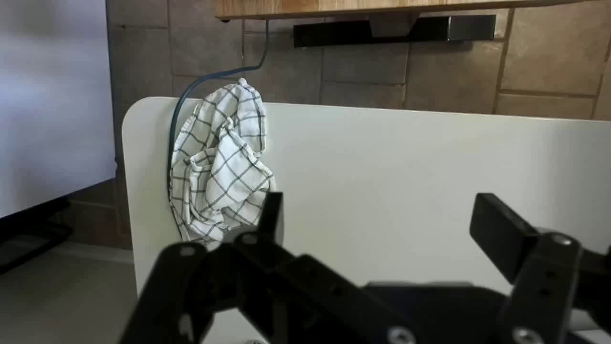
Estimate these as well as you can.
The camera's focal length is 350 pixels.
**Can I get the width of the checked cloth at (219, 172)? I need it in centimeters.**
17.0

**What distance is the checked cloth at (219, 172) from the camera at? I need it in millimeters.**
603

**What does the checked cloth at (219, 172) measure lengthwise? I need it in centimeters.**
26.5

